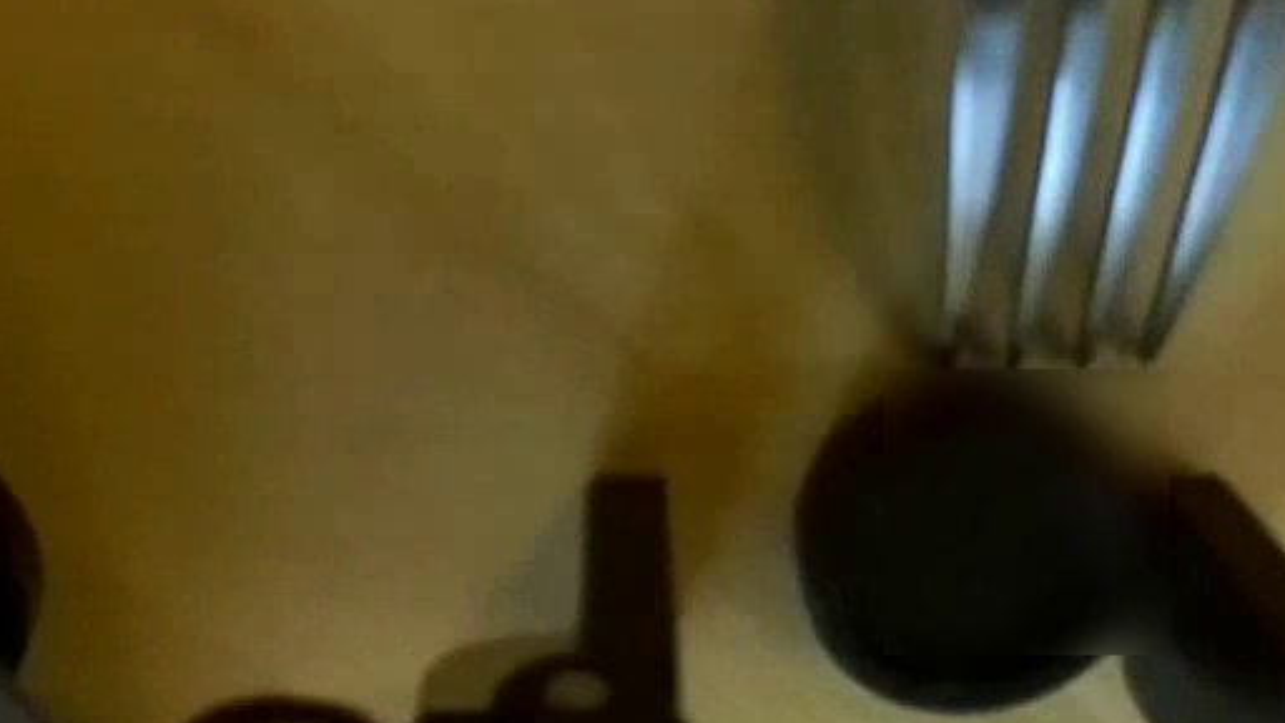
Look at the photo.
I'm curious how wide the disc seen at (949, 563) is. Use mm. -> About 30 mm
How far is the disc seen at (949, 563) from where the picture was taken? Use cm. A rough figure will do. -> About 16 cm
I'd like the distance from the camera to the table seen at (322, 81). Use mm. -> About 148 mm
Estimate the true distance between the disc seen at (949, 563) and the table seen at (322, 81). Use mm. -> About 67 mm
